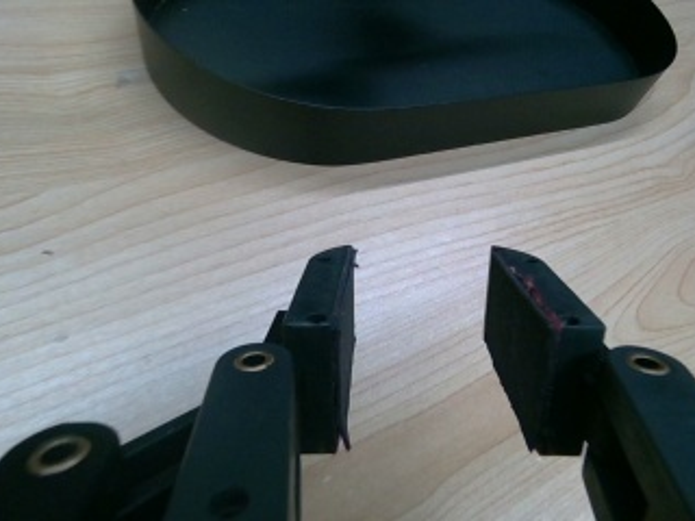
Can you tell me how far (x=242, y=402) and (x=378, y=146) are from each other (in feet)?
0.488

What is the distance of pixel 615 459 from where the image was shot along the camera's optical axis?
6.4cm

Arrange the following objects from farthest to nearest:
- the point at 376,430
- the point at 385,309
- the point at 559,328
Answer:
the point at 385,309
the point at 376,430
the point at 559,328

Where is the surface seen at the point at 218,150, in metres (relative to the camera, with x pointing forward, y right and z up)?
(0.190, -0.051, 0.044)

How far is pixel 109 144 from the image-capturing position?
18.2cm

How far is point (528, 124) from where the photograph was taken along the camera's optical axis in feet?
0.732

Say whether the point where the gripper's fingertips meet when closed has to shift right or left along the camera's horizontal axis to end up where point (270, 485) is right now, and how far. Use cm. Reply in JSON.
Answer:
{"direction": "left", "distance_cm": 2.5}

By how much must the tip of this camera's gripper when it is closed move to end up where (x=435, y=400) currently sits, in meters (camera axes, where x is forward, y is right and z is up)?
(0.036, 0.011, -0.037)

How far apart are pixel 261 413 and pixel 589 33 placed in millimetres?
344

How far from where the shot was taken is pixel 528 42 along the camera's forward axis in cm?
28.2

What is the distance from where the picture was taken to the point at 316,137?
18.2 centimetres

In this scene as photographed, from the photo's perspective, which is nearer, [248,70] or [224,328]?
[224,328]

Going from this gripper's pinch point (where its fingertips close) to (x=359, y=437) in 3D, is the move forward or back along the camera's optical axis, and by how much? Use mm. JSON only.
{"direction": "forward", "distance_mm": 26}

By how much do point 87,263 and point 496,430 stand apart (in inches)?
5.50

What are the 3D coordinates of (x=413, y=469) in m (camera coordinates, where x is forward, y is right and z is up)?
(0.136, 0.019, -0.061)

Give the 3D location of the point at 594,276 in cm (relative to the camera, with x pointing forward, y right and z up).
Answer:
(18.9, 10.2, -0.7)

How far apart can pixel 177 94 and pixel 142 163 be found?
0.108ft

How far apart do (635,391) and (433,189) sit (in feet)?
0.485

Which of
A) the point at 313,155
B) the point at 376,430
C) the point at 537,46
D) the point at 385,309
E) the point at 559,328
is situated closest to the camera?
the point at 559,328

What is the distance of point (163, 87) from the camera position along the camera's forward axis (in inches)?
7.73

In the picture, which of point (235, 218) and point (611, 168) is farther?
point (611, 168)

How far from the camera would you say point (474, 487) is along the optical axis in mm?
136

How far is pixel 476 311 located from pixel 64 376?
13.1 centimetres

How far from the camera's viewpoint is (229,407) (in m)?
0.062

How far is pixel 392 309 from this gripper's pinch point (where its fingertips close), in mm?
52

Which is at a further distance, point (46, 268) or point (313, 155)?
point (313, 155)

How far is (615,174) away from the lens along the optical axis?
0.229 metres
